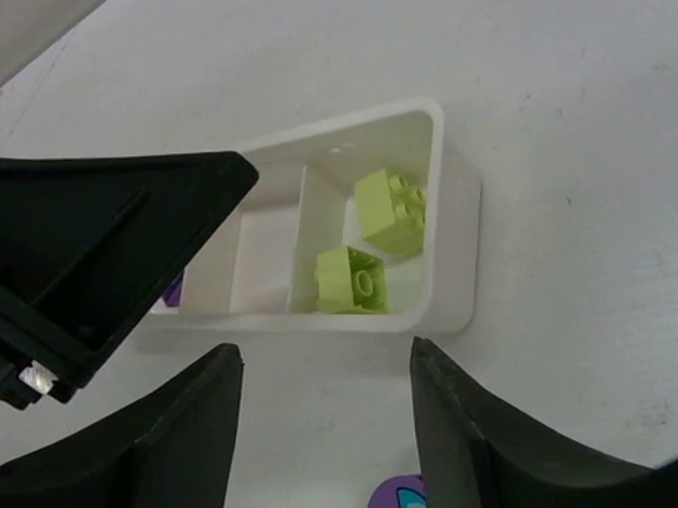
I'd like the distance from the camera to pixel (x=479, y=260). (in millimeters) Roughly is fine. Leave out the unit. 277
What's the camera depth reading for pixel (x=486, y=347)? (in millimeters) Roughly is fine. Leave out the unit. 264
How far away does pixel (x=284, y=254) sit from the point where this was shot? (in millimeters) Roughly is fine. Leave out the unit. 352
At what distance from the camera does pixel (x=259, y=28) appear? (in millimeters) Roughly is fine. Leave out the unit. 432
distance from pixel (x=402, y=455) to pixel (x=486, y=347)? (in millimeters) Roughly is fine. Leave out the unit. 66
Not the pixel distance, the real one: how far is pixel (x=550, y=93) from pixel (x=259, y=28)? (in millimeters) Roughly is fine. Leave out the unit. 239
Estimate the distance that separates pixel (x=284, y=254) and pixel (x=479, y=260). (in millimeters) Roughly is fine. Leave out the unit. 125
